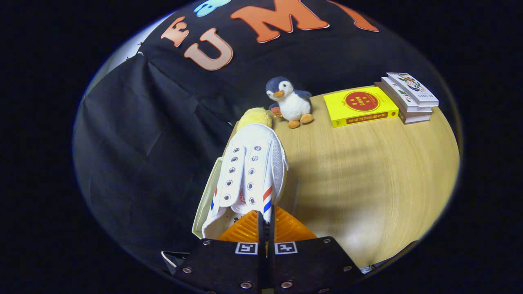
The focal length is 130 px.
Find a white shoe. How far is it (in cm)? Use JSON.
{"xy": [250, 171], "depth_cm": 13.9}
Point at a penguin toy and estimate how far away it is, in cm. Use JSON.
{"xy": [289, 102], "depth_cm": 43.9}
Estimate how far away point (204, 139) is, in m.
0.921
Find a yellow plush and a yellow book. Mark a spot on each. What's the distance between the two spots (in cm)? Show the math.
Yellow plush: pixel (255, 118), depth ≈ 50.0 cm
Yellow book: pixel (360, 106), depth ≈ 34.0 cm
Offset across the image ≈ 35.8 cm
Depth offset = 50.0 - 34.0 = 16.0 cm
Straight-line distance = sqrt(offset across the image^2 + depth offset^2) = sqrt(35.8^2 + 16.0^2) = 39.2 cm
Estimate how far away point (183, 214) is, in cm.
66.1
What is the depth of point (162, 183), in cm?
62.3
